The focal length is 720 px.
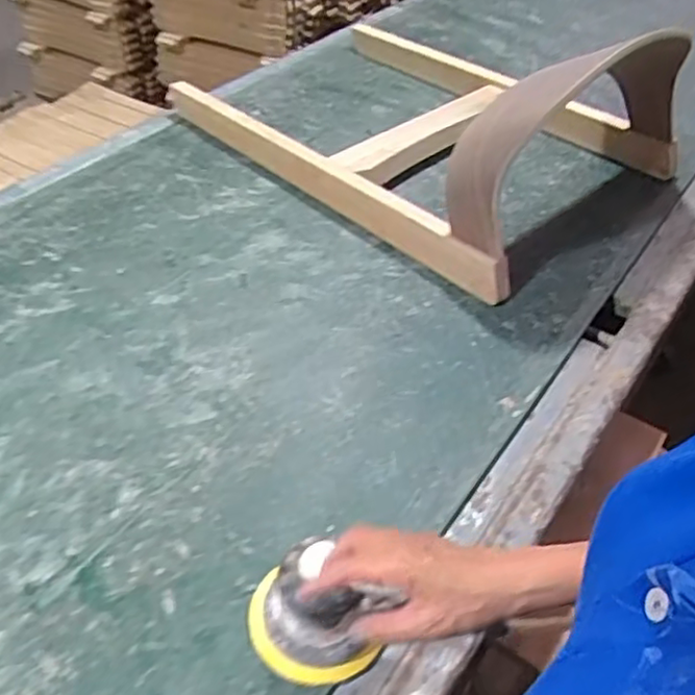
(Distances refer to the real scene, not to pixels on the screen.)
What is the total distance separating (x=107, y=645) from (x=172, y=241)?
0.569 m

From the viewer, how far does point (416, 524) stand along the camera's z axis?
27.75 inches

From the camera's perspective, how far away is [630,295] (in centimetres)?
99.4

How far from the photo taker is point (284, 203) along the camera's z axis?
3.581ft

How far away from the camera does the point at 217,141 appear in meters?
1.207

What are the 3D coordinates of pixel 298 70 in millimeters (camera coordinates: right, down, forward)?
(-99, -561, 1451)

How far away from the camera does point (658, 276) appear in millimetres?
1021

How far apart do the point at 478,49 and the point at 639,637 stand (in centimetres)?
154.4

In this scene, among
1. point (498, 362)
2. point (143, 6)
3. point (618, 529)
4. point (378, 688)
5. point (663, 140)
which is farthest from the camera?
point (143, 6)

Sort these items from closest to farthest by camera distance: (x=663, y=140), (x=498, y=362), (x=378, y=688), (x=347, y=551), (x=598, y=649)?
(x=598, y=649), (x=347, y=551), (x=378, y=688), (x=498, y=362), (x=663, y=140)

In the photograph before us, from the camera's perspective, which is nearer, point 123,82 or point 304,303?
point 304,303

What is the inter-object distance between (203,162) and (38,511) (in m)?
0.680

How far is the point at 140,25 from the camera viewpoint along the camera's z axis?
6.901 feet

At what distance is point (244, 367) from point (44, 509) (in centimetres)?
26.4

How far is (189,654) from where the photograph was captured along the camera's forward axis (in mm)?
602

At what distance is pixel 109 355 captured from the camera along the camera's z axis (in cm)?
84.4

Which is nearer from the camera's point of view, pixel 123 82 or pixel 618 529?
pixel 618 529

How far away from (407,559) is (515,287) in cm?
57.4

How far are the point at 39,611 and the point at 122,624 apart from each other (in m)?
0.073

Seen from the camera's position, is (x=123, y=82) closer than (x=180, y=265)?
No

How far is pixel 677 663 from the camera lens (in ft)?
0.725

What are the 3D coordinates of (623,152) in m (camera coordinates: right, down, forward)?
(0.473, -0.334, 1.225)

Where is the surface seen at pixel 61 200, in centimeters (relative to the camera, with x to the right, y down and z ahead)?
(-42.1, -21.6, 105.6)
